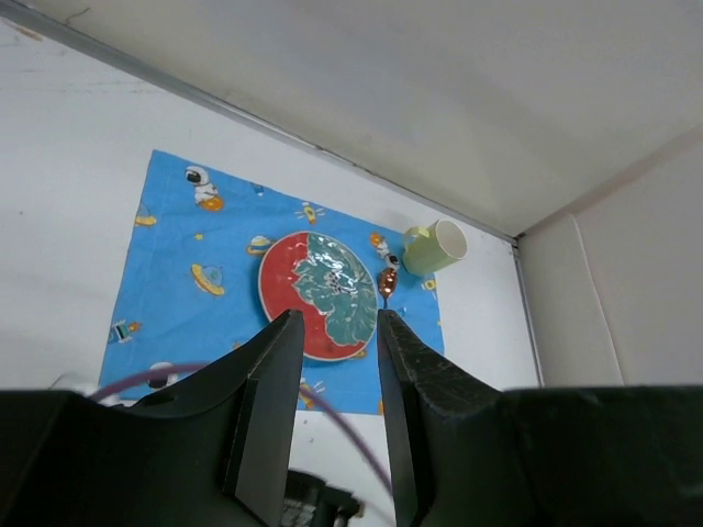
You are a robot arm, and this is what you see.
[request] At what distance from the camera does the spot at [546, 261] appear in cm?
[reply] 107.8 cm
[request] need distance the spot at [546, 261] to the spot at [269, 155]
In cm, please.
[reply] 73.2 cm
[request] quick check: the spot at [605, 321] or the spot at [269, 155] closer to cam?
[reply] the spot at [269, 155]
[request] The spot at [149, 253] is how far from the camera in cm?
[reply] 57.3 cm
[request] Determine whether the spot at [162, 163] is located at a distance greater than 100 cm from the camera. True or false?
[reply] false
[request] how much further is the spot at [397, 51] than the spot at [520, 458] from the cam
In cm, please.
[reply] 64.4 cm
